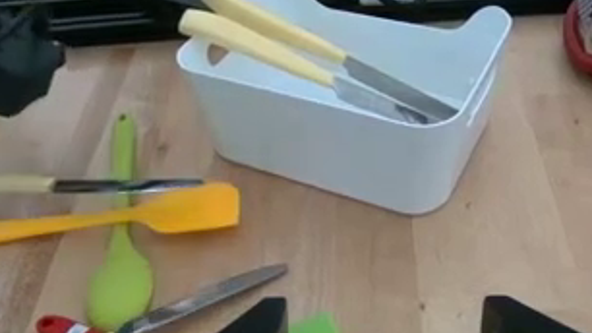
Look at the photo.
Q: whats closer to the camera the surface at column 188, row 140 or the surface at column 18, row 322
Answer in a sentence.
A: In this photo, of the surface at column 188, row 140 and the surface at column 18, row 322, the one closer to the camera is the surface at column 18, row 322.
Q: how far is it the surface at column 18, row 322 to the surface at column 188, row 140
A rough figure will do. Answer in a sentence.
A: The straight-line distance between the surface at column 18, row 322 and the surface at column 188, row 140 is 18 cm.
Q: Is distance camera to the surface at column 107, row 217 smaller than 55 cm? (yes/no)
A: yes
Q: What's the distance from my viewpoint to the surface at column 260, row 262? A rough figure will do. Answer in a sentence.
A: The distance between the lens and the surface at column 260, row 262 is 39 cm.
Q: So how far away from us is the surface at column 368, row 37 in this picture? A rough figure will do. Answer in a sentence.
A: The depth at the surface at column 368, row 37 is 47 cm.
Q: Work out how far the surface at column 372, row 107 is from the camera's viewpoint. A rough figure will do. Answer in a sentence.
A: The estimated depth of the surface at column 372, row 107 from the camera is 44 cm.
